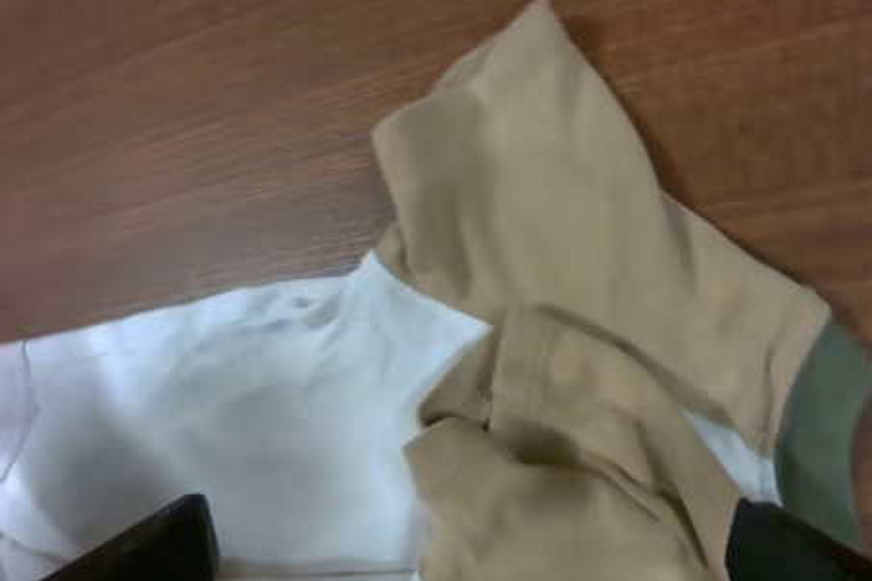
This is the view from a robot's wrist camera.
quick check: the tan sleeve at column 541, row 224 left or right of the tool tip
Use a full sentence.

The lateral correction needed for the tan sleeve at column 541, row 224 is to the right.

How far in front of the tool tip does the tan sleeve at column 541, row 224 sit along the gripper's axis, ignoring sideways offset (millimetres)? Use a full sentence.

The fingertips would draw even with the tan sleeve at column 541, row 224 after a forward move of 110 mm.

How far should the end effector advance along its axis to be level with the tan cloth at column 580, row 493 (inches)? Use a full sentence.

The tan cloth at column 580, row 493 lies ahead of the gripper tips, along the gripper axis, by 2 in.

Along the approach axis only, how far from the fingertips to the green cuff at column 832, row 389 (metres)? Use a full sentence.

The remaining forward travel before the fingers are even with the green cuff at column 832, row 389 is 0.06 m.

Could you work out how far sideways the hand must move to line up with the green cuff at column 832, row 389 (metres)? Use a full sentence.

Measured sideways from the fingers, the position of the green cuff at column 832, row 389 is 0.08 m to the right.

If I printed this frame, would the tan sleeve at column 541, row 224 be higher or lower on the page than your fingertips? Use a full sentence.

The tan sleeve at column 541, row 224 is higher in the frame.

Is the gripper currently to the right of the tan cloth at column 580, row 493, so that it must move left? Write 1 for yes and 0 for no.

0

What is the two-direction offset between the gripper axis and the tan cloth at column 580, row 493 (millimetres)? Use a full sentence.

In the tool frame, pointing the fingers straight at the tan cloth at column 580, row 493 calls for a shift of 25 mm to the right and 45 mm down.

